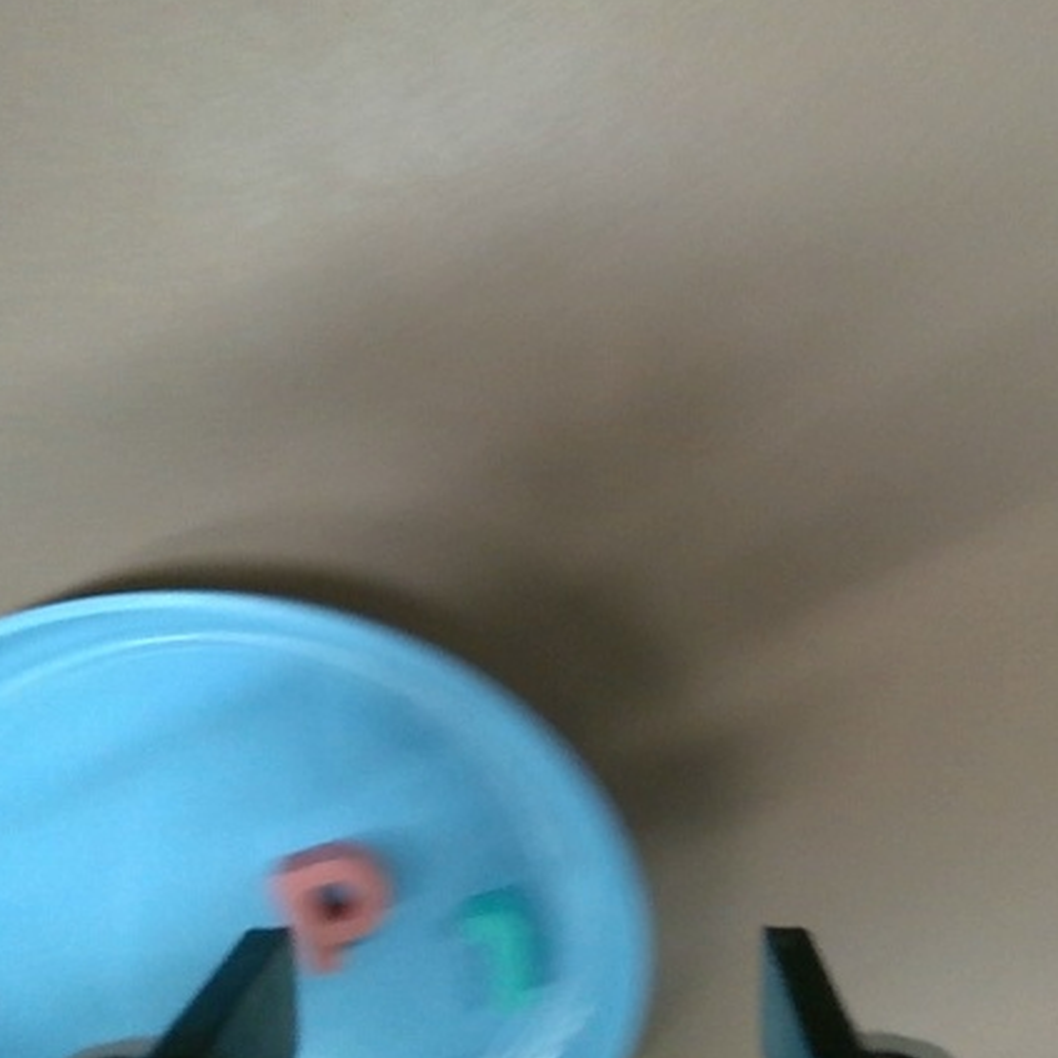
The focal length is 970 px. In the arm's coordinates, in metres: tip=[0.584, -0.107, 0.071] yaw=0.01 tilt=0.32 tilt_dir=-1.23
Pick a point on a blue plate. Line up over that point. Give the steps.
Blue plate: pixel (41, 821)
Where the gripper would land: (515, 770)
Error right in the picture ≈ -0.111 m
Error up in the picture ≈ -0.012 m
Picture right, in the arm's axes = (cos(yaw), sin(yaw)) = (cos(0.01), sin(0.01)) = (1.000, 0.010)
Picture up, in the arm's axes = (-sin(yaw), cos(yaw)) = (-0.010, 1.000)
Move = error right · picture right + error up · picture up = -0.111 · (1.000, 0.010) + (-0.012) · (-0.010, 1.000) = (-0.111, -0.013) m
Target = tip + move = (0.584, -0.107) + (-0.111, -0.013) = (0.473, -0.120) m
Distance to move = √((-0.111)² + (-0.013)²) = 0.112 m
Lined up already (within 0.02 m)? 0.112 ≥ 0.02, so no
